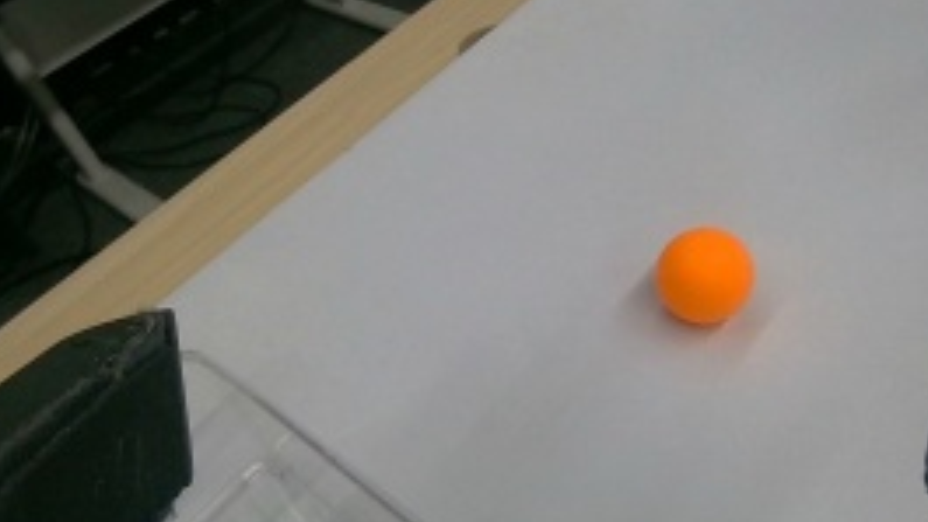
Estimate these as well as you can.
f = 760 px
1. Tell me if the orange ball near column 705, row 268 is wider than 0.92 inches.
yes
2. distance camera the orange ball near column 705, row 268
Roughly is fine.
12 inches
